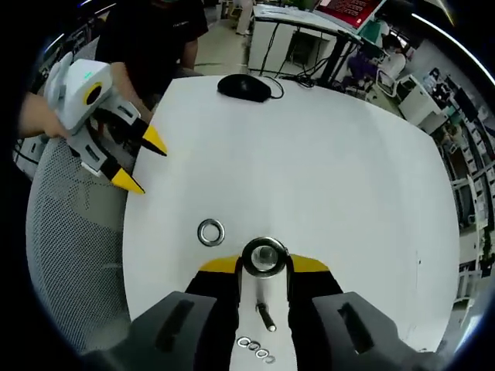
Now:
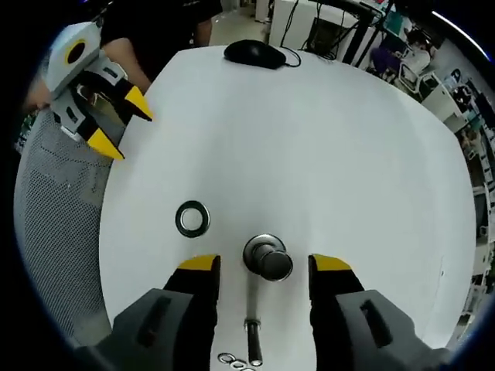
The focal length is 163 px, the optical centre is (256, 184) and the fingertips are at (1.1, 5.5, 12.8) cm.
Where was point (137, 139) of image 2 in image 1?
[151, 170]
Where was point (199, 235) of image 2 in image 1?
[217, 244]
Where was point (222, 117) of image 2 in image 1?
[224, 152]
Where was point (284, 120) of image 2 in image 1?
[273, 151]
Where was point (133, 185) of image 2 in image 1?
[154, 211]
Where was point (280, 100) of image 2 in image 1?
[269, 134]
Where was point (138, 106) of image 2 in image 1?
[155, 144]
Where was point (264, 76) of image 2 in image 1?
[254, 110]
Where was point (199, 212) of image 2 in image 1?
[215, 227]
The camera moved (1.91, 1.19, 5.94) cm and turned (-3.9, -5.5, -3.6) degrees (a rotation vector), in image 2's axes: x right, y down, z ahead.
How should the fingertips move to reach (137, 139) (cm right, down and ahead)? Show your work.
Match in image 1: (151, 170)
Lens distortion: too large to triangulate
Depth ≈ 17.2 cm
Right of the camera ≈ -16.2 cm
Down from the camera ≈ -6.2 cm
From the fingertips = (right, down, depth) − fingertips = (-16.2, -6.2, 17.2) − (1.1, 5.5, 12.8) = (-17.3, -11.7, 4.4) cm
Between the fingers? no
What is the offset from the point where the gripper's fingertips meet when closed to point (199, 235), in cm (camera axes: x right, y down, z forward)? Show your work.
Match in image 1: (217, 244)
Lens distortion: small
With the camera's turn undone = (217, 244) rotated by (3.9, 5.5, 3.6) degrees = (231, 229)
Parallax in x = 231 − 199 = 32 px
Pixels from centre = 231 − 256 = -25 px
Depth = (focal length × move right − pixels from centre × move ahead) / parallax = (163 × 1.91 − (-25) × 5.94) / 32 = (311.33 − (-148.5)) / 32 = 459.83 / 32 = 14.4 cm
Right of the camera ≈ -5.5 cm
Down from the camera ≈ 4.8 cm
From the fingertips = (right, down, depth) − fingertips = (-5.5, 4.8, 14.4) − (1.1, 5.5, 12.8) = (-6.6, -0.7, 1.6) cm
Between the fingers? no
